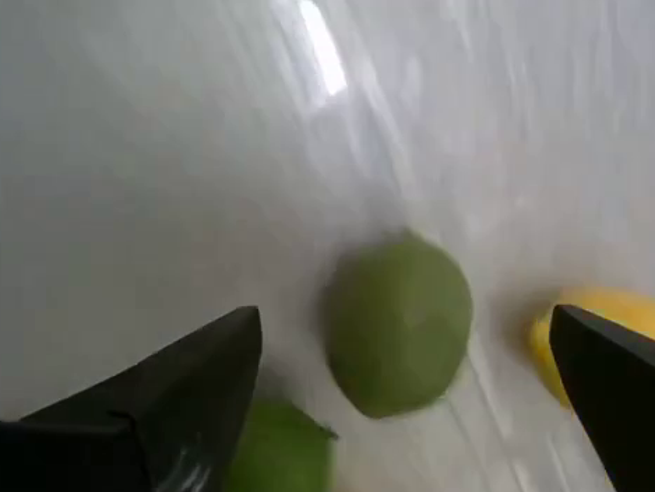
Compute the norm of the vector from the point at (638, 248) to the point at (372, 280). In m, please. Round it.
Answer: 0.11 m.
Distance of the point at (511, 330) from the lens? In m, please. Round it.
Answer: 0.16 m.
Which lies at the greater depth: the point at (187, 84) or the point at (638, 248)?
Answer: The point at (638, 248).
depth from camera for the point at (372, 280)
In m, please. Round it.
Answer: 0.14 m.
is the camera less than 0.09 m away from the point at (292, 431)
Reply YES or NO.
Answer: NO.
